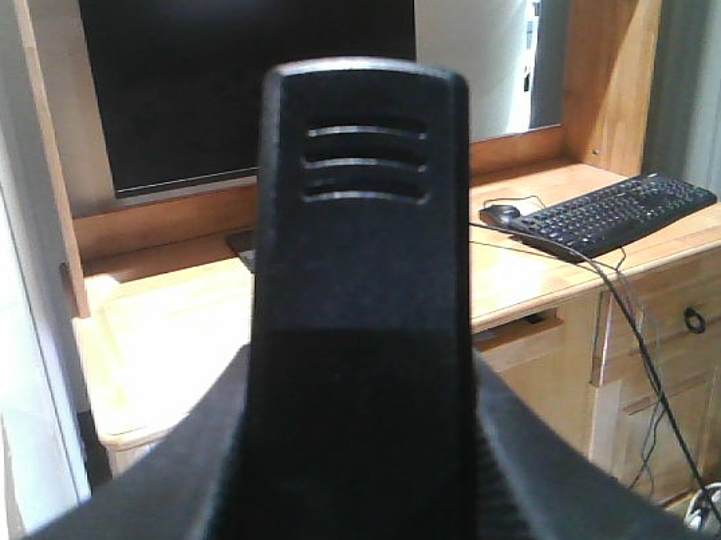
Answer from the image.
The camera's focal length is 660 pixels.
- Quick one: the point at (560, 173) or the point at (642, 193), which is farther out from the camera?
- The point at (560, 173)
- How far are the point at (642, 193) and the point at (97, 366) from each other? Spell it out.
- Ninety-six centimetres
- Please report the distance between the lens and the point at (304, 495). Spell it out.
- Ten centimetres
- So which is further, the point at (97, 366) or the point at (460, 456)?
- The point at (97, 366)
